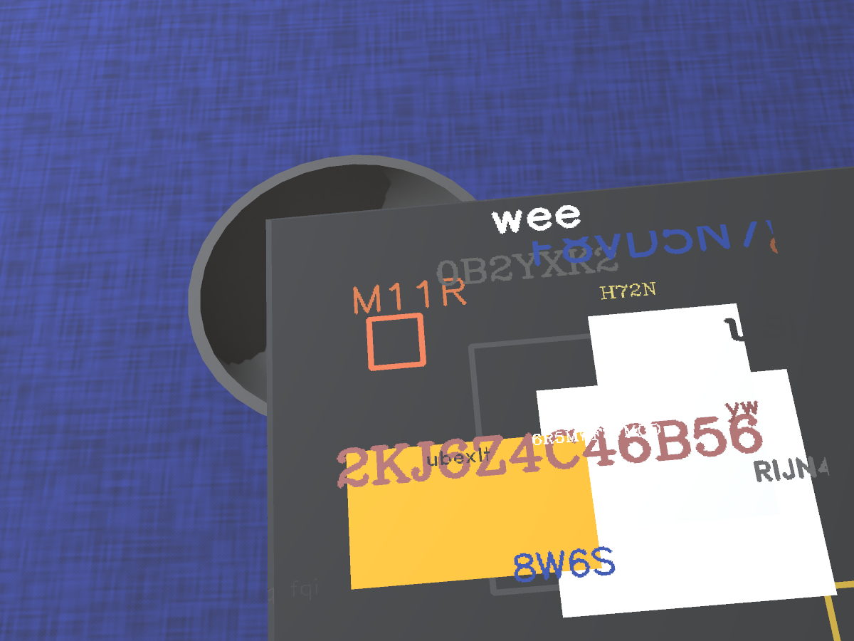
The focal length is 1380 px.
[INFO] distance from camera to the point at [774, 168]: 14.4 inches
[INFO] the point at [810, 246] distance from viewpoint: 6.4 inches
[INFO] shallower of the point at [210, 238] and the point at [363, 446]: The point at [363, 446]
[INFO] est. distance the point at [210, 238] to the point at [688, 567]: 8.7 inches
